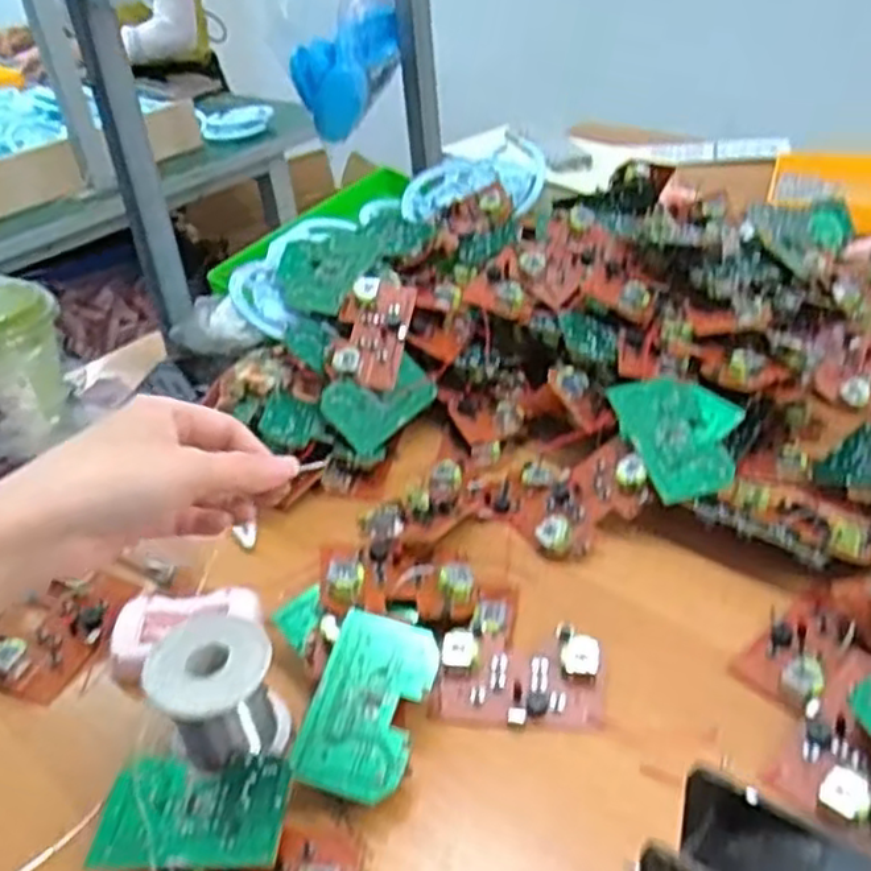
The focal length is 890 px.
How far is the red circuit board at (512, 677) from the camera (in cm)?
48.1
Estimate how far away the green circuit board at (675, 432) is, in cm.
58.4
